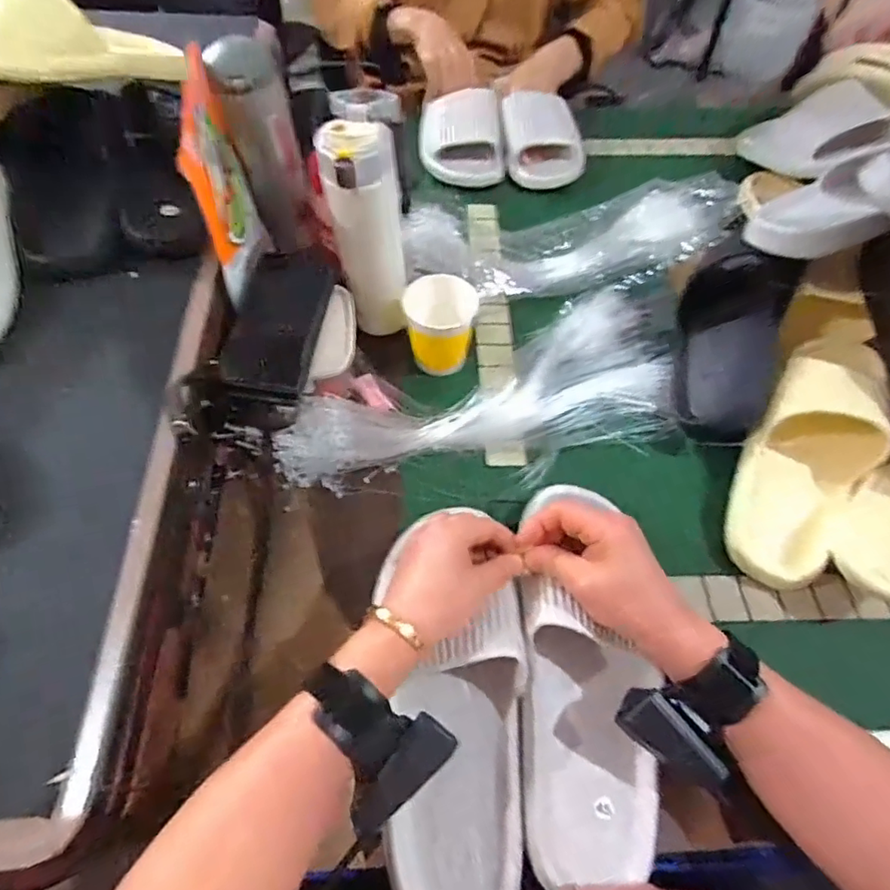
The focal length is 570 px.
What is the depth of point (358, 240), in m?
0.514
